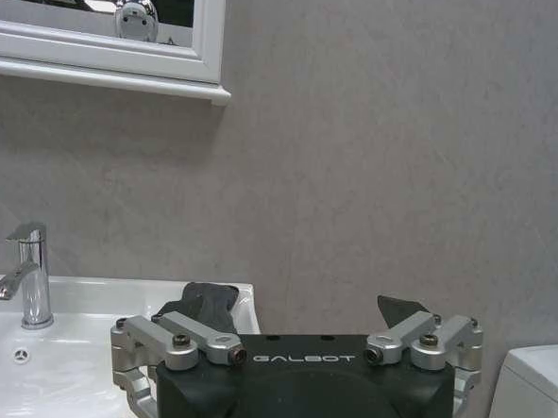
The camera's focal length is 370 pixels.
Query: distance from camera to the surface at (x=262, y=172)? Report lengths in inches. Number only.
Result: 29.8
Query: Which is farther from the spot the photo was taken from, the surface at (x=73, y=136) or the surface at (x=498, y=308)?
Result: surface at (x=498, y=308)
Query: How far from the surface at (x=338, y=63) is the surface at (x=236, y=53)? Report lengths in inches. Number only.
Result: 8.0
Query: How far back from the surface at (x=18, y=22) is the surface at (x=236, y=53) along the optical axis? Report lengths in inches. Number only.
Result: 5.1
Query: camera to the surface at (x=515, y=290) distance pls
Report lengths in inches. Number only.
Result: 36.7
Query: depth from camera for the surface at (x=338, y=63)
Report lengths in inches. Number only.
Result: 29.4
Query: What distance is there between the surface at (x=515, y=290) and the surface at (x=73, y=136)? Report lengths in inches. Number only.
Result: 42.0
